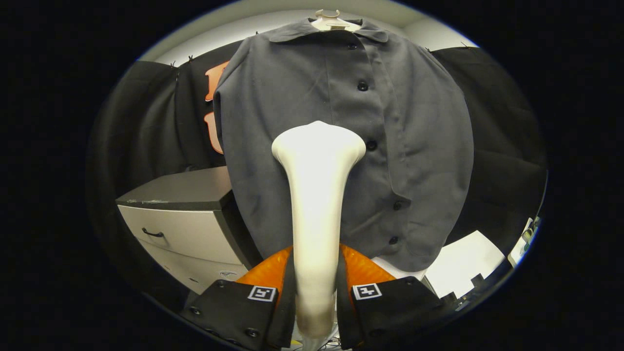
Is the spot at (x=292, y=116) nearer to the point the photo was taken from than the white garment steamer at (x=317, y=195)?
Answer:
No.
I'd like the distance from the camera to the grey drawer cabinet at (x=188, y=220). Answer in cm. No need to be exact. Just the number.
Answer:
24
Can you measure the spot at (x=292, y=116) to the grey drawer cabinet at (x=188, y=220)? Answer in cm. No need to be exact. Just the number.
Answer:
30
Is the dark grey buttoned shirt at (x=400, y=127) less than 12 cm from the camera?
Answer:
No.
